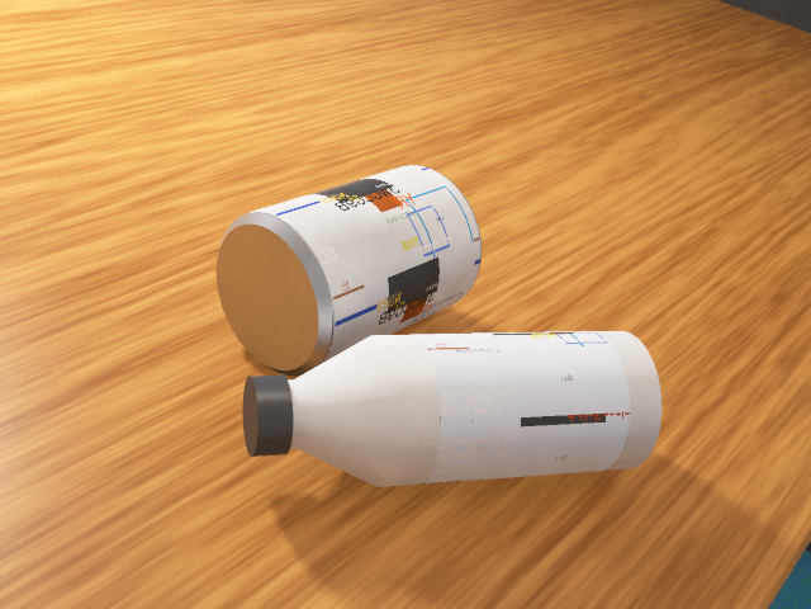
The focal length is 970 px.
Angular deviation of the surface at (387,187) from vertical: 88°
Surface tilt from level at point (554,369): 24°
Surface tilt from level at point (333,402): 46°
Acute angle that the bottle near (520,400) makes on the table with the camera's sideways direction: 17°
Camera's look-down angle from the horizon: 32°
